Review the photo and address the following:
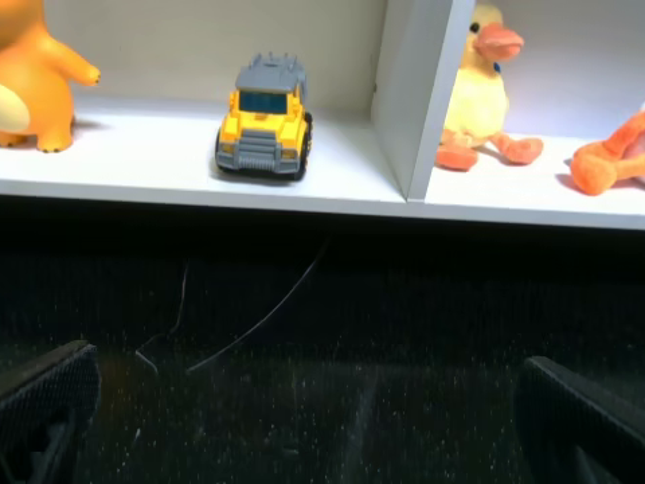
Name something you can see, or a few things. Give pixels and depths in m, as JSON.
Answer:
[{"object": "truck", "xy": [265, 113], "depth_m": 0.289}]

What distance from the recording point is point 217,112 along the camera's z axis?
0.426 m

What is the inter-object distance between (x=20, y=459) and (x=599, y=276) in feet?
1.489

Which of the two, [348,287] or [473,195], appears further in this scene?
[348,287]

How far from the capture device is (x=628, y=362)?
326 millimetres

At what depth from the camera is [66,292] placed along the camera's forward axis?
0.317 m

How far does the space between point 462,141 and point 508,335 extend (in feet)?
0.507

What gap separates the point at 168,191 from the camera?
0.948 feet

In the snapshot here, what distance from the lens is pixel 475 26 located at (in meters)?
0.363

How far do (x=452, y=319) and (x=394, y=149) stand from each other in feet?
0.454

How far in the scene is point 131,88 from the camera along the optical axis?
1.460 ft

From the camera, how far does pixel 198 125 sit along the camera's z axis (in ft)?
1.276

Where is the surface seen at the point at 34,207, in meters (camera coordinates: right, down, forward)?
(-0.284, -0.034, 0.404)

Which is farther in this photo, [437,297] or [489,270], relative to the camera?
[489,270]

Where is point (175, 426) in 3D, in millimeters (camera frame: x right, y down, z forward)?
(-83, 105, 239)

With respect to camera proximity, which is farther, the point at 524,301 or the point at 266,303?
the point at 524,301

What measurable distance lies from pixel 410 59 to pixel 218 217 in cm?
22.3

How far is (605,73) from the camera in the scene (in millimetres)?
433
